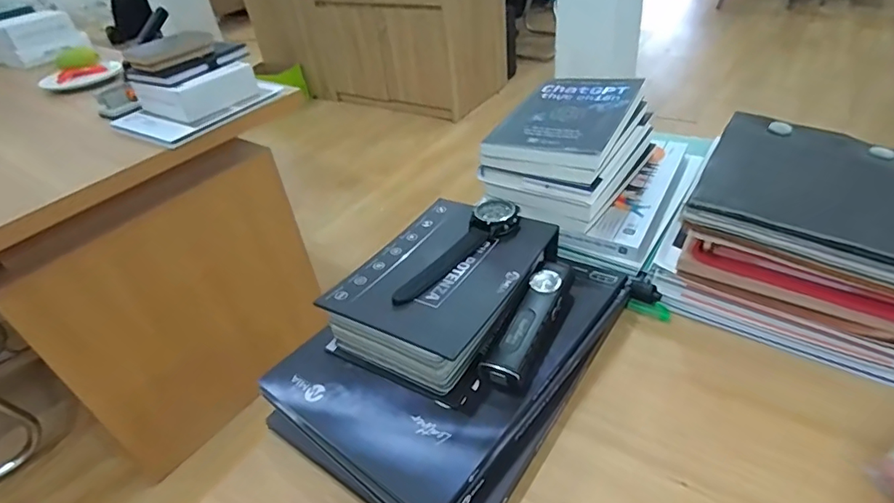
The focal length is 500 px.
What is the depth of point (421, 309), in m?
0.45
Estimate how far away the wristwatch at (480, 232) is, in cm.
47.5
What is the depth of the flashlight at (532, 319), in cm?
44.2
